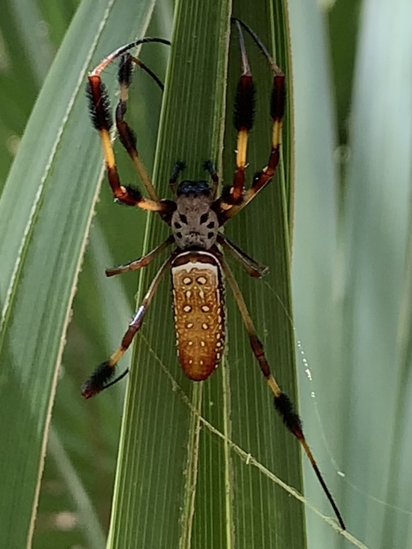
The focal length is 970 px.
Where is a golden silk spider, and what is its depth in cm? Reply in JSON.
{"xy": [193, 233], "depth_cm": 15.2}
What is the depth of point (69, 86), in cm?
13.4
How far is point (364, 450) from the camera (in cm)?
15.9
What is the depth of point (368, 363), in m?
0.159
